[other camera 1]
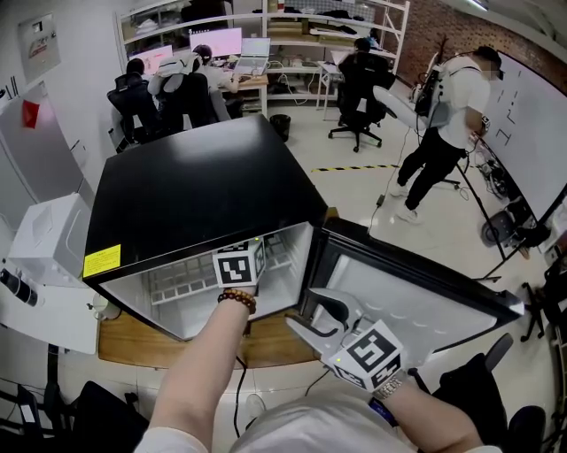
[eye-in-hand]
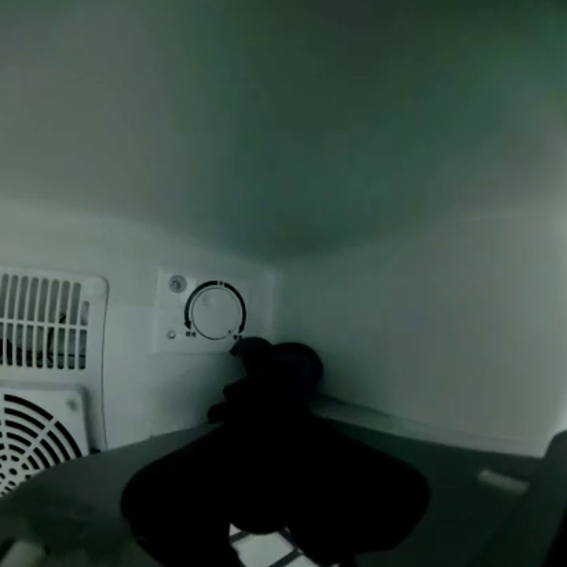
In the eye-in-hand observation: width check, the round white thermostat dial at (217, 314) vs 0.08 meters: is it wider no
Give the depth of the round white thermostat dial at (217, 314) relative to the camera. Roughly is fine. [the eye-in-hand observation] 0.14 meters.
